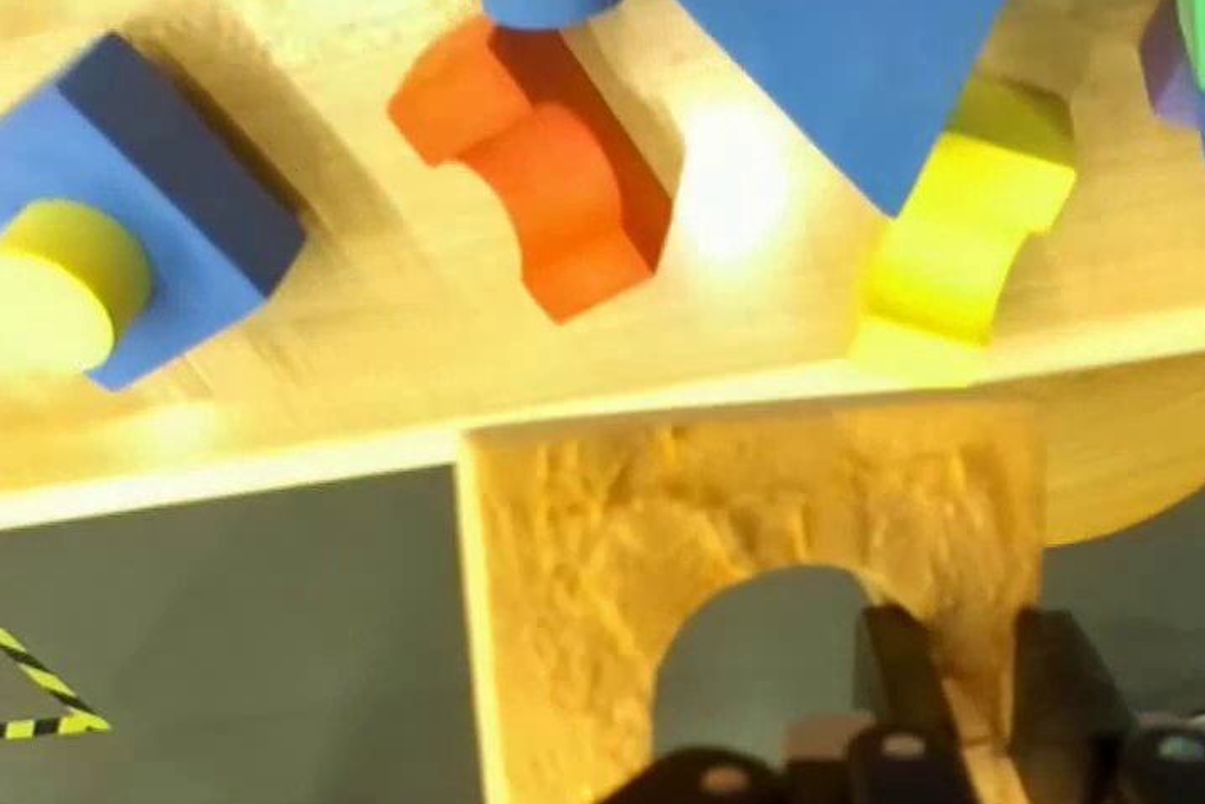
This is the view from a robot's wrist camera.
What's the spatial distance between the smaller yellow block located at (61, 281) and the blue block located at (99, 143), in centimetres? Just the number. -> 3.9
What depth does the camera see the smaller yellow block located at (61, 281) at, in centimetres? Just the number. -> 33.7
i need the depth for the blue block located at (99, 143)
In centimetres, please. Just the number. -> 32.9
